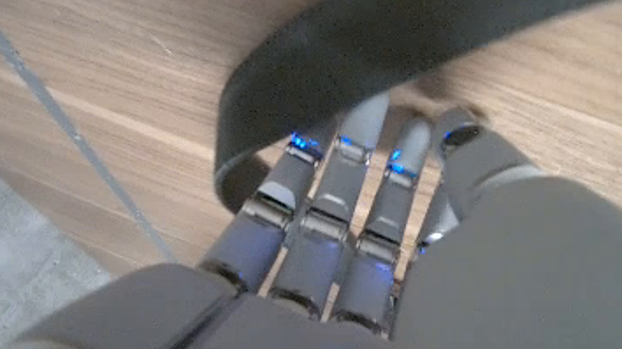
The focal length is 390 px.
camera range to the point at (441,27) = 116 mm
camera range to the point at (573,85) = 125 mm
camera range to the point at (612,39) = 111 mm
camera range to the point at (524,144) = 150 mm
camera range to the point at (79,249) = 688 mm
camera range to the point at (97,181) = 403 mm
